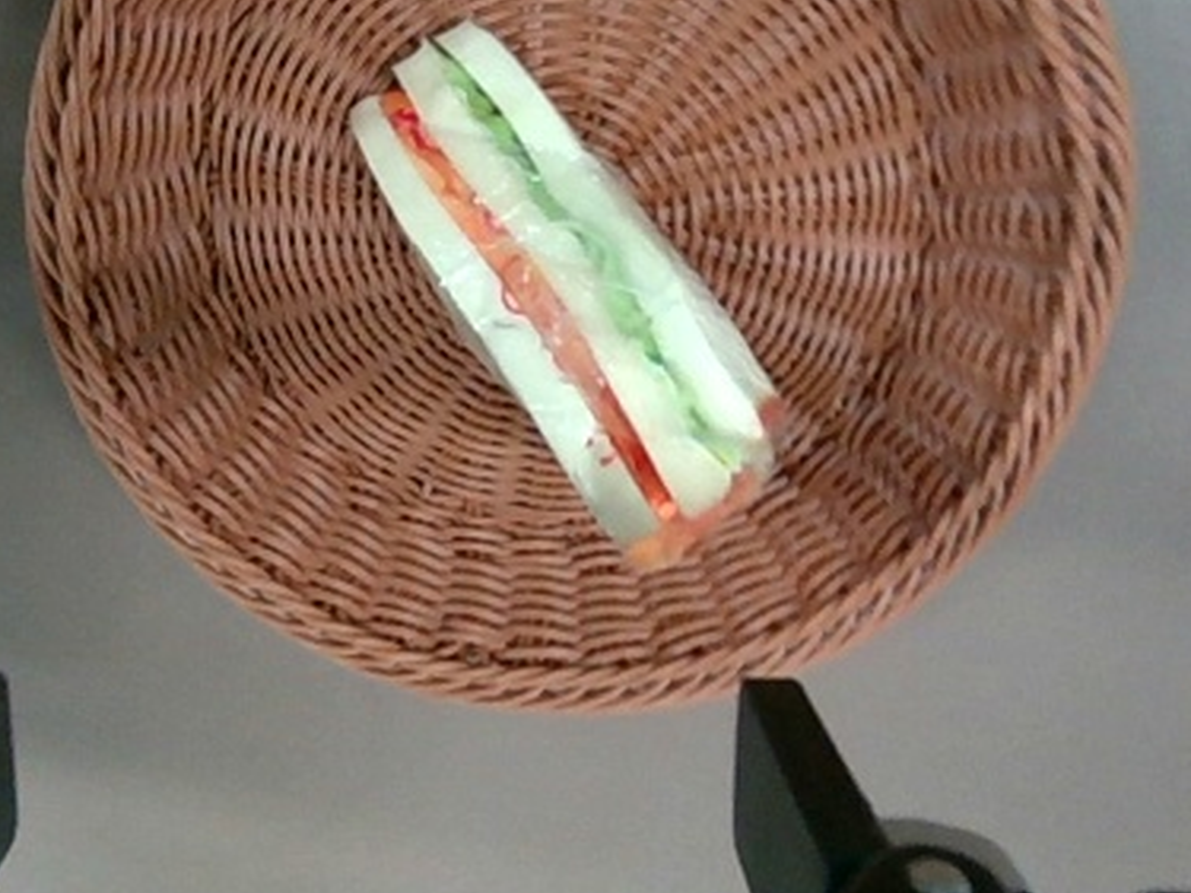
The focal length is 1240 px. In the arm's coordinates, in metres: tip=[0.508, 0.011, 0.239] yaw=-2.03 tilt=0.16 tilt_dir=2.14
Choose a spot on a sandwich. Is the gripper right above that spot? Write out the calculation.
Sandwich: pixel (563, 284)
Spot straight below the gripper: (470, 340)
Error right in the picture ≈ 0.023 m
Error up in the picture ≈ 0.015 m
Picture right, in the arm's axes = (cos(yaw), sin(yaw)) = (cos(-2.03), sin(-2.03)) = (-0.443, -0.896)
Picture up, in the arm's axes = (-sin(yaw), cos(yaw)) = (0.896, -0.443)
Move = error right × picture right + error up × picture up = 0.023 × (-0.443, -0.896) + 0.015 × (0.896, -0.443) = (0.003, -0.027) m
Target = tip + move = (0.508, 0.011) + (0.003, -0.027) = (0.511, -0.016) m
Length of the move = √(0.003² + (-0.027)²) = 0.027 m
Lined up (within 0.02 m)? 0.027 ≥ 0.02, so no
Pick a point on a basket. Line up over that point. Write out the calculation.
Basket: pixel (246, 478)
Spot straight below the gripper: (470, 340)
Error right in the picture ≈ -0.075 m
Error up in the picture ≈ -0.066 m
Picture right, in the arm's axes = (cos(yaw), sin(yaw)) = (cos(-2.03), sin(-2.03)) = (-0.443, -0.896)
Picture up, in the arm's axes = (-sin(yaw), cos(yaw)) = (0.896, -0.443)
Move = error right × picture right + error up × picture up = -0.075 × (-0.443, -0.896) + (-0.066) × (0.896, -0.443) = (-0.026, 0.096) m
Target = tip + move = (0.508, 0.011) + (-0.026, 0.096) = (0.482, 0.107) m
Length of the move = √((-0.026)² + 0.096²) = 0.099 m
Lined up already (within 0.02 m)? 0.099 ≥ 0.02, so no
